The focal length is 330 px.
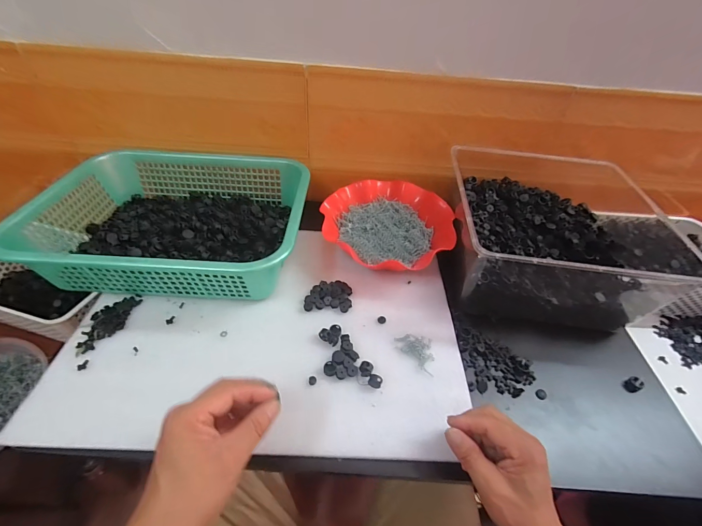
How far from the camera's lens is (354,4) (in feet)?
3.581

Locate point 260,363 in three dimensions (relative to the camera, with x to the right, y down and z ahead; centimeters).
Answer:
(-11.7, 13.0, 42.3)

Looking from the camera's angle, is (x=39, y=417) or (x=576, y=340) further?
(x=576, y=340)

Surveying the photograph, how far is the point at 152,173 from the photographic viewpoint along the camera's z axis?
0.642 metres

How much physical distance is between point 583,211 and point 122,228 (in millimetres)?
841

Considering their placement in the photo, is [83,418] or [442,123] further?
[442,123]

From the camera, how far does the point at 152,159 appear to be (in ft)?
2.059

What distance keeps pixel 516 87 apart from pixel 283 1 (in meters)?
0.905

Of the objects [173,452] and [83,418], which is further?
[83,418]

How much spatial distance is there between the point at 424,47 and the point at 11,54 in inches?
40.48

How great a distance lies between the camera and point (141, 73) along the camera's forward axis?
0.568m

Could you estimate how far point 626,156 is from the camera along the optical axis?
1054 millimetres

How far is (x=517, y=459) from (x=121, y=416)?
1.374ft

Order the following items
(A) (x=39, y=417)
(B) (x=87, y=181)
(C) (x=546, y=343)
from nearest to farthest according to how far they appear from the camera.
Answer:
1. (A) (x=39, y=417)
2. (C) (x=546, y=343)
3. (B) (x=87, y=181)

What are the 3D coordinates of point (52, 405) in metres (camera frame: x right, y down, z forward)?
(-0.335, 0.161, 0.370)

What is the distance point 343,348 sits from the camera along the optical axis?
0.436 m

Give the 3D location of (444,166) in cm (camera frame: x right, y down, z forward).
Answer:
(19.3, -19.9, 68.2)

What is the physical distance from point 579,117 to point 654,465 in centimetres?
54.1

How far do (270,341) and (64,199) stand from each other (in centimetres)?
41.3

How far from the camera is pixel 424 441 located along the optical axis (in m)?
0.370

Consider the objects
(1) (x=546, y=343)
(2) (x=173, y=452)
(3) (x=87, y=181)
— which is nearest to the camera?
(2) (x=173, y=452)

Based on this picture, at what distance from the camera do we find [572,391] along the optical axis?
431mm

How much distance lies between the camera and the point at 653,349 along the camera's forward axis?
0.655 meters
